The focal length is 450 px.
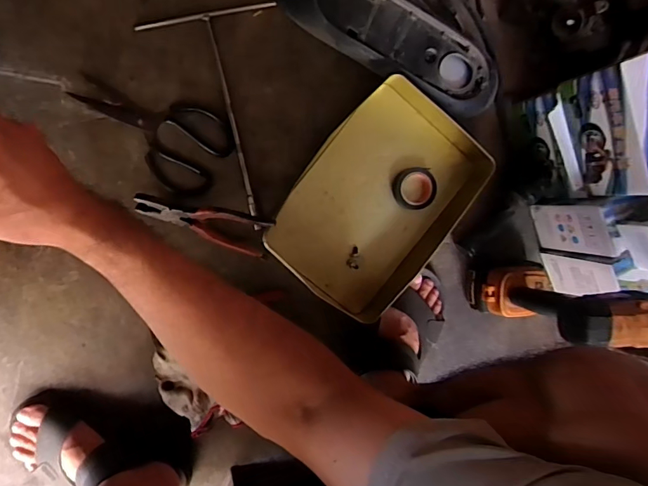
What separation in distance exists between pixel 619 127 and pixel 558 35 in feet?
0.718

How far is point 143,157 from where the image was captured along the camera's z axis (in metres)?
0.606

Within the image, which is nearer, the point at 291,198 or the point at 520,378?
the point at 520,378

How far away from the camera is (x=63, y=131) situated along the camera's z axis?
58.8 cm

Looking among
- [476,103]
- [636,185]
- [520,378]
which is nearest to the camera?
[520,378]

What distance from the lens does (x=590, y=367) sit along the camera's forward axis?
1.002ft

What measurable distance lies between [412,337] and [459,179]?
25.1 cm

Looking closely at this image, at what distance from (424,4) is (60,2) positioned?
504mm

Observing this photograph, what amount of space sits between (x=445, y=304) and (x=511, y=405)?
0.402 meters

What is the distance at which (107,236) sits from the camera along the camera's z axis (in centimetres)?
31.4

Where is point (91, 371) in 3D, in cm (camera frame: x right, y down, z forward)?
(-33.5, 18.5, 62.2)

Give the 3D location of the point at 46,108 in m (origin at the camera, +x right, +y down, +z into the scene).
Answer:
(-0.375, -0.182, 0.578)

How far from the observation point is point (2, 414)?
0.603 metres

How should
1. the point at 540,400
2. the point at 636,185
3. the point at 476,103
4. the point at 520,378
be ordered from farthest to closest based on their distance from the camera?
1. the point at 476,103
2. the point at 636,185
3. the point at 520,378
4. the point at 540,400

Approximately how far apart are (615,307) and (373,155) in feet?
1.168

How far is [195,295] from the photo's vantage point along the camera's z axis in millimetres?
334

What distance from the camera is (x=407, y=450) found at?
0.282 metres

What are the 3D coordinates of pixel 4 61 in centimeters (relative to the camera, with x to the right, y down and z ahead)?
(-41.9, -23.9, 55.9)

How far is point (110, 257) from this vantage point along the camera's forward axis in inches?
12.47

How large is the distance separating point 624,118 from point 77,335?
0.762 meters

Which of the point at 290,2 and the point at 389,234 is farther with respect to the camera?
the point at 389,234

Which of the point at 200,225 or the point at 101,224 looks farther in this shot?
the point at 200,225

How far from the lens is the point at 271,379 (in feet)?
1.133
